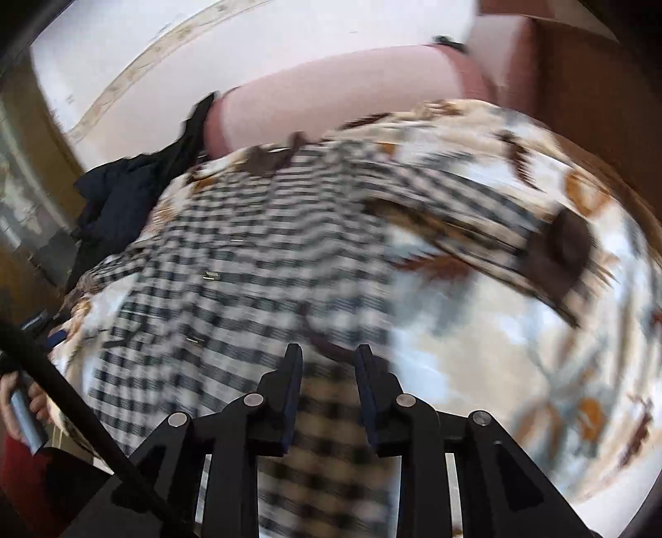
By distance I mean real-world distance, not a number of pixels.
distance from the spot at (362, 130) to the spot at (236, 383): 53.9 centimetres.
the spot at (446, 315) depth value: 21.3 centimetres.
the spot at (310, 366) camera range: 20.9 centimetres.
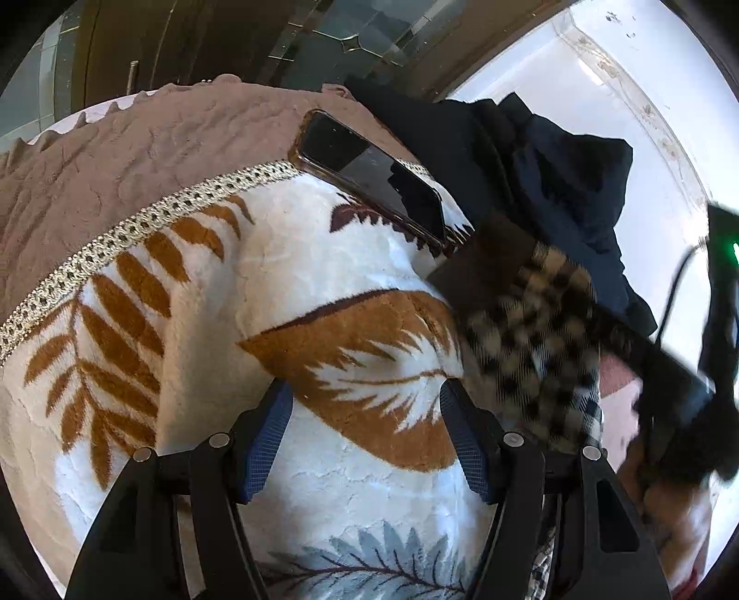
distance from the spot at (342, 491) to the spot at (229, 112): 24.5 centimetres.
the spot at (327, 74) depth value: 54.2 centimetres.
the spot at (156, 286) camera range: 9.9 centimetres.
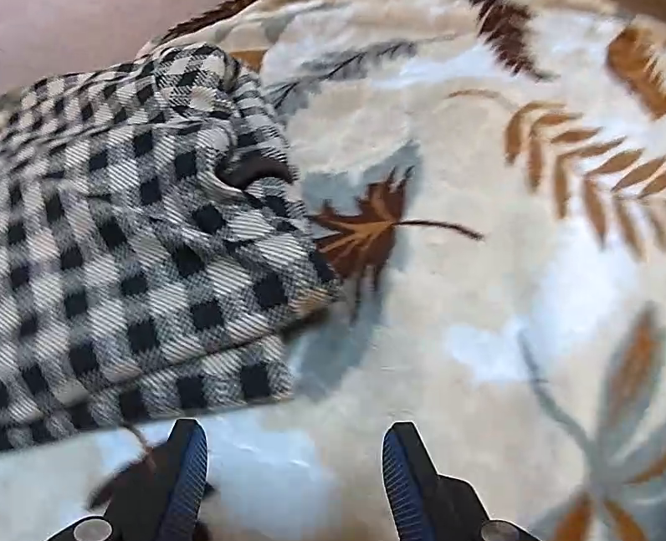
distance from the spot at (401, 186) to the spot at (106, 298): 17.4 centimetres.
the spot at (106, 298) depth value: 22.1 centimetres.
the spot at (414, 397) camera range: 20.8 centimetres.
